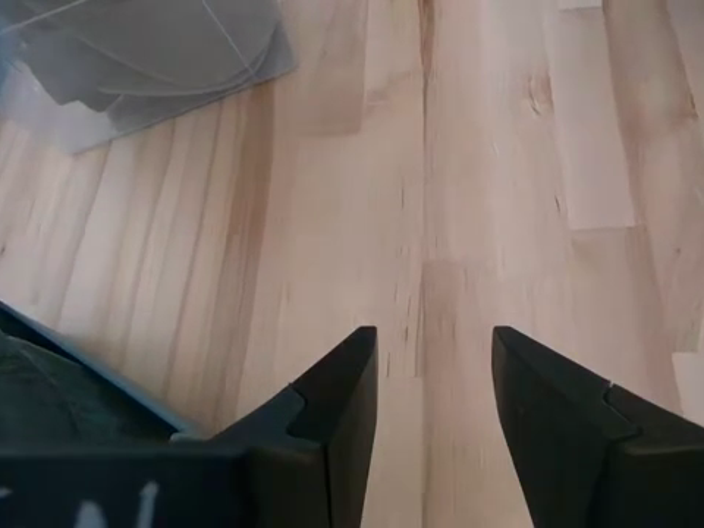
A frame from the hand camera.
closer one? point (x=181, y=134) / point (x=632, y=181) Point (x=632, y=181)
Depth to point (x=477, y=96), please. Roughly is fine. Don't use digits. Three hundred forty-five millimetres
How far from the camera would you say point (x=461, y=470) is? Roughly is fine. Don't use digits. Two hundred fifty-one millimetres
